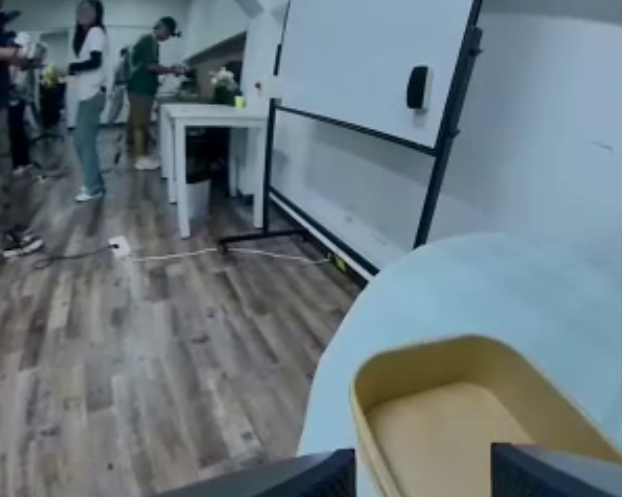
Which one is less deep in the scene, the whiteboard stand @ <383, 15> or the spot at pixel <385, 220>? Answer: whiteboard stand @ <383, 15>
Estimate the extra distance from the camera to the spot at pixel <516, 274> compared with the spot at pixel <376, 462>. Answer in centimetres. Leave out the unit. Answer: 24.7
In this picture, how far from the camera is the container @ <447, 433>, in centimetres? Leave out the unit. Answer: 15.0
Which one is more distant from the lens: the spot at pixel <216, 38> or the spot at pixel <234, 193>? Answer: spot at pixel <216, 38>
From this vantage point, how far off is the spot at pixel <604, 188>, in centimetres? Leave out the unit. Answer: 59.2
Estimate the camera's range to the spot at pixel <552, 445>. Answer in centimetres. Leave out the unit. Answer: 12.1
